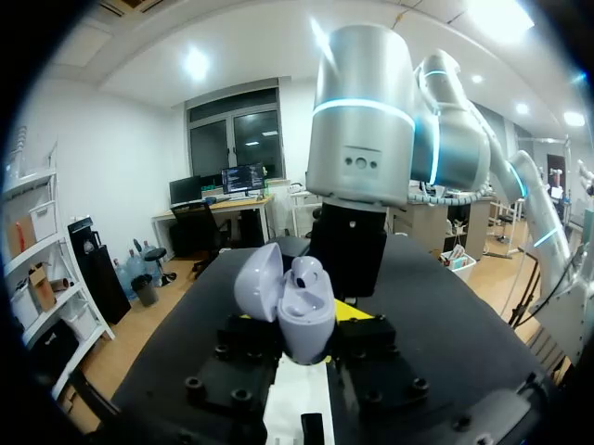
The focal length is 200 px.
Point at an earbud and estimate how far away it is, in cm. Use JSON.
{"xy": [306, 268], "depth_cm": 9.6}
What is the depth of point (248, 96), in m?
2.514
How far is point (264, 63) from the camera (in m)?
1.773
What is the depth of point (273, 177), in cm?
288.5
